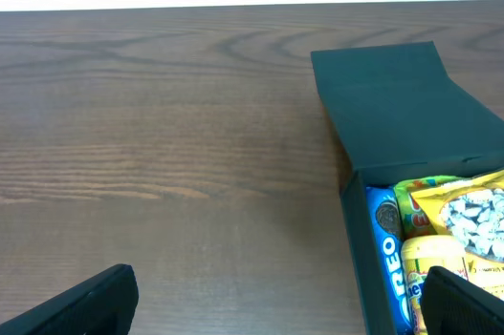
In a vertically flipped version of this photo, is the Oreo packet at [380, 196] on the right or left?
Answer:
right
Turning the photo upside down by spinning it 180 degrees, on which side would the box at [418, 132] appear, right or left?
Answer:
left
